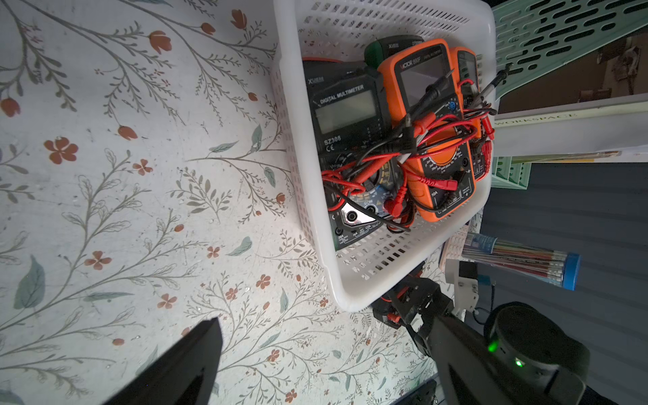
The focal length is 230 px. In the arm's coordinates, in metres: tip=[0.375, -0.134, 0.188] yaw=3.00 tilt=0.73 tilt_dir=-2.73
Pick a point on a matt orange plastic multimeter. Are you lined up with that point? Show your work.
Matt orange plastic multimeter: pixel (422, 63)
Where the gripper would land, going straight down: (220, 239)
Offset right in the image ≈ 0.167 m
Offset up in the image ≈ 0.164 m
Image right, in the arm's axes = (cos(yaw), sin(yaw)) = (cos(3.00), sin(3.00)) = (-0.990, 0.141)
Image up, in the arm's axes = (-sin(yaw), cos(yaw)) = (-0.141, -0.990)
Move = offset right * image right + offset up * image up = 0.167 * (-0.990, 0.141) + 0.164 * (-0.141, -0.990) = (-0.188, -0.139) m
New position = tip + move = (0.375, -0.134) + (-0.188, -0.139) = (0.187, -0.273) m
Length of the move = sqrt((-0.188)^2 + (-0.139)^2) = 0.234 m
Lined up (within 0.02 m)? 0.234 >= 0.02, so no
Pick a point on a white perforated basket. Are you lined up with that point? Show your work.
White perforated basket: pixel (363, 277)
Where the gripper would land, going straight down: (220, 239)
Offset right in the image ≈ 0.123 m
Offset up in the image ≈ -0.041 m
Image right, in the arm's axes = (cos(yaw), sin(yaw)) = (cos(3.00), sin(3.00)) = (-0.990, 0.141)
Image up, in the arm's axes = (-sin(yaw), cos(yaw)) = (-0.141, -0.990)
Move = offset right * image right + offset up * image up = 0.123 * (-0.990, 0.141) + (-0.041) * (-0.141, -0.990) = (-0.116, 0.058) m
New position = tip + move = (0.375, -0.134) + (-0.116, 0.058) = (0.259, -0.076) m
Length of the move = sqrt((-0.116)^2 + 0.058^2) = 0.130 m
Lined up (within 0.02 m)? 0.130 >= 0.02, so no
